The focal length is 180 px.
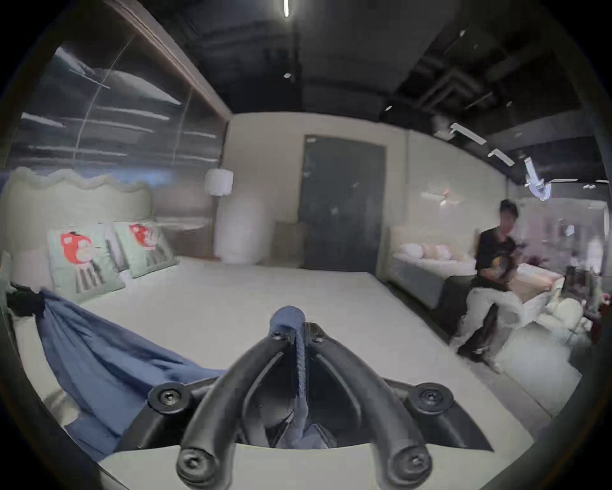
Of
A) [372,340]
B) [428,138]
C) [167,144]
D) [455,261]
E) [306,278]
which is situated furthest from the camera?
[428,138]

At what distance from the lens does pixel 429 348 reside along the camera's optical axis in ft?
1.468

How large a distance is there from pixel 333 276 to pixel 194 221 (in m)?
2.003

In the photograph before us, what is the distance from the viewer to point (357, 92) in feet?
6.181

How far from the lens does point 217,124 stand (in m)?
2.262

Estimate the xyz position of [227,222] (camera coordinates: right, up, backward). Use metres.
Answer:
(-1.291, 0.380, -2.783)

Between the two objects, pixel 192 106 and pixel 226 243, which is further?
pixel 226 243

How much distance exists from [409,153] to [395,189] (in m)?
0.778

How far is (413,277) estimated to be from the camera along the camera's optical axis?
1989 millimetres

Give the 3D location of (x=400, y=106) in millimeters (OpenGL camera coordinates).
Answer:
(1851, 2743, -2537)

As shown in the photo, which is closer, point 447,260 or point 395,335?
point 395,335

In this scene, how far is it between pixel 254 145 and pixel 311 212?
1.500m

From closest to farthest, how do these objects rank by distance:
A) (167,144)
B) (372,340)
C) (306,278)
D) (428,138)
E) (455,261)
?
(372,340)
(306,278)
(167,144)
(455,261)
(428,138)

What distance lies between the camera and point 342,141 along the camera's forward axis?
2660 millimetres

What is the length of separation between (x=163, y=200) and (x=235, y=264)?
3.804ft

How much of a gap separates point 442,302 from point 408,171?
7.754 ft

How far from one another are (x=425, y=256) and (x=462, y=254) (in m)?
0.930

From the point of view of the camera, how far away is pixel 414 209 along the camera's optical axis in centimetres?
280.9

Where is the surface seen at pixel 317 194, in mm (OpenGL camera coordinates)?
(177, 812, -2795)

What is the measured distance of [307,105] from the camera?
2.404m

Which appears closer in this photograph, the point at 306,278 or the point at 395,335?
the point at 395,335

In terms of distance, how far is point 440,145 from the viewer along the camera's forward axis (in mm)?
2610

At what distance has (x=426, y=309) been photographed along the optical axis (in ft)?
5.161
